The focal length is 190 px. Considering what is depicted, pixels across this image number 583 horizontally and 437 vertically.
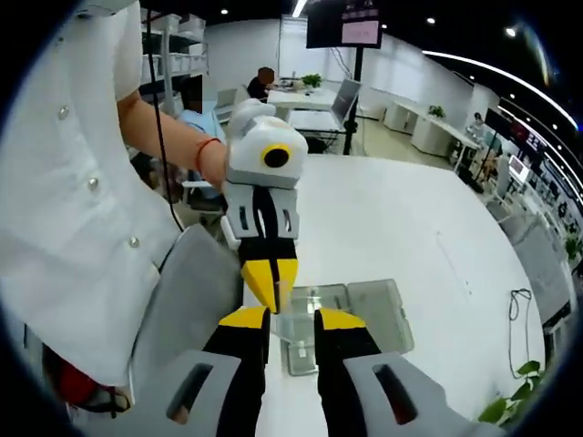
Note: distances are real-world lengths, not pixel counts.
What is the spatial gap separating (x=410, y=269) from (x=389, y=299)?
0.437ft

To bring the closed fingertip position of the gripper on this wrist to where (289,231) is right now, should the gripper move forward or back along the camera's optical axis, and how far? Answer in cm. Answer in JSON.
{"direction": "forward", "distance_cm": 6.4}

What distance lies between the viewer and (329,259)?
428 millimetres

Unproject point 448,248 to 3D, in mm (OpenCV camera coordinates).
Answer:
(488, 80, 452)

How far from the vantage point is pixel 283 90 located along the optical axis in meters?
2.51

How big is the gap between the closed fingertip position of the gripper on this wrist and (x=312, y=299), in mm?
250

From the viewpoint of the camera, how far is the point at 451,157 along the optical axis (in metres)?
2.88

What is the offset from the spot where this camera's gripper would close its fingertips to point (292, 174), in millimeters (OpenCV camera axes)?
(-3, -111, 64)

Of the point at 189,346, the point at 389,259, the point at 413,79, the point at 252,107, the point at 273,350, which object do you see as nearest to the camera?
the point at 252,107

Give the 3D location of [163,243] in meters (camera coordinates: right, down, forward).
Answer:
(-0.185, 0.029, 0.233)

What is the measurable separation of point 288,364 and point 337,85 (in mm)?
5055

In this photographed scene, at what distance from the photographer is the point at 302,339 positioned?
301 mm

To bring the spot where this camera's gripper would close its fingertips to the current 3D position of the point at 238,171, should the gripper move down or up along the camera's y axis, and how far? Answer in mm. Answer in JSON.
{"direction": "up", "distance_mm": 110}

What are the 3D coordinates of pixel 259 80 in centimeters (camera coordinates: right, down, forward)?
(-55.3, -240.0, 256.0)

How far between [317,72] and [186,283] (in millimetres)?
5040

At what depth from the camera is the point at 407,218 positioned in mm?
539

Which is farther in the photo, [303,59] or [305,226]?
[303,59]

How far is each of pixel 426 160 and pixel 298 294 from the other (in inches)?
145.93

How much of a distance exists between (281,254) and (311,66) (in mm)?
5039

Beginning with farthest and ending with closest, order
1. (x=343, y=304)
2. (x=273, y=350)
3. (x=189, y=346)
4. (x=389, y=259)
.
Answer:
(x=389, y=259) → (x=343, y=304) → (x=273, y=350) → (x=189, y=346)

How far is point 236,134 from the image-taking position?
16.4 centimetres

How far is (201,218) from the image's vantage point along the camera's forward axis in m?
1.44

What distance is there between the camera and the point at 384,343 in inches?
10.60

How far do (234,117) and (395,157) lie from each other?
125.03 inches

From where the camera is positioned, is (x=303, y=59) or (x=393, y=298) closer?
(x=393, y=298)

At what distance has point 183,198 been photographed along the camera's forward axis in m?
1.02

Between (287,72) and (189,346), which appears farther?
(287,72)
